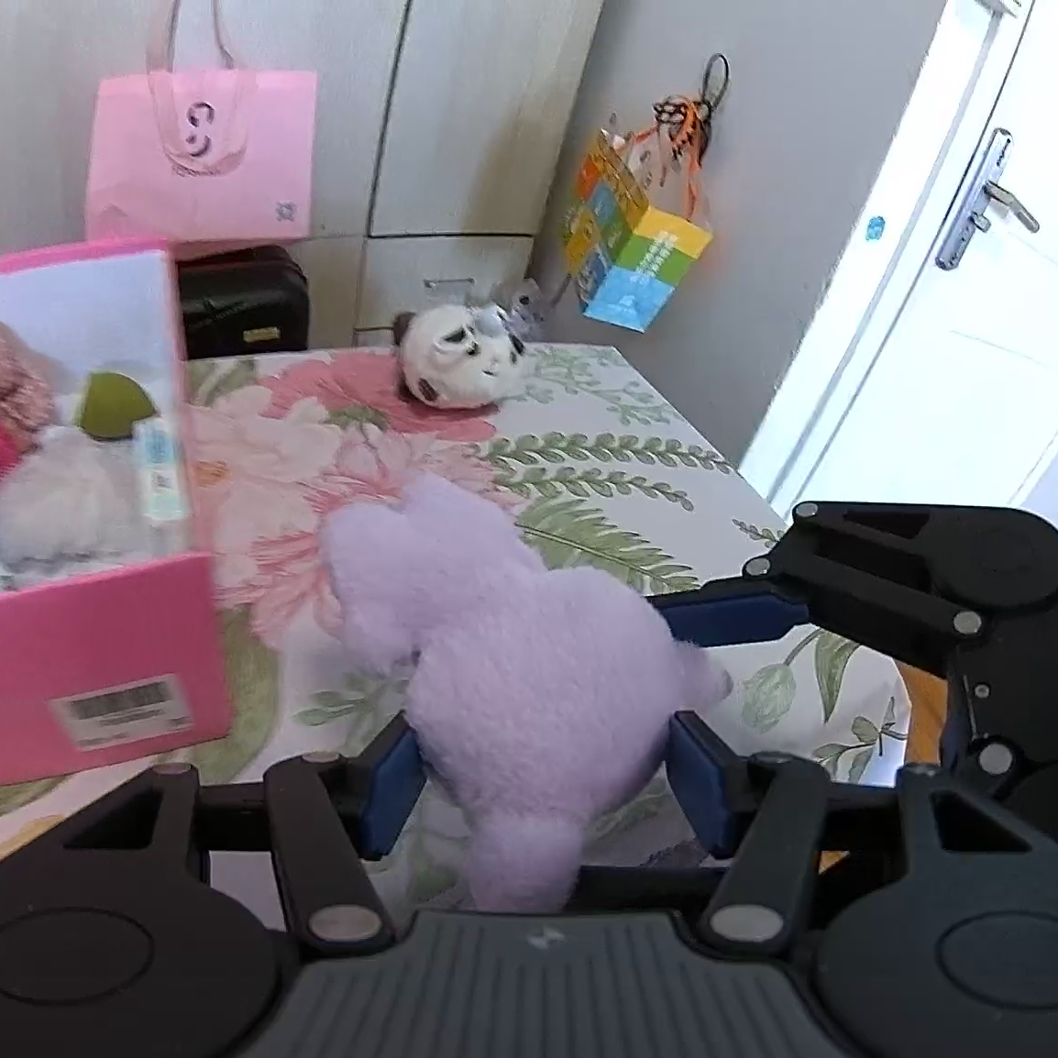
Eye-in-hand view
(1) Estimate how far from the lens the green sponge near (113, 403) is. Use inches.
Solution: 13.5 inches
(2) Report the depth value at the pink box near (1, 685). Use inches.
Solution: 6.7 inches
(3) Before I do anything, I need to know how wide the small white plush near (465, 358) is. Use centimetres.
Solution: 8.3 centimetres
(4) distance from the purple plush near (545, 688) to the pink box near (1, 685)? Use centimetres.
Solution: 17.9 centimetres
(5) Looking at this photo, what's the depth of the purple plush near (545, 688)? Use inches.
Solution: 5.8 inches
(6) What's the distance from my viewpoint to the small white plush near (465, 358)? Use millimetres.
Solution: 419 millimetres
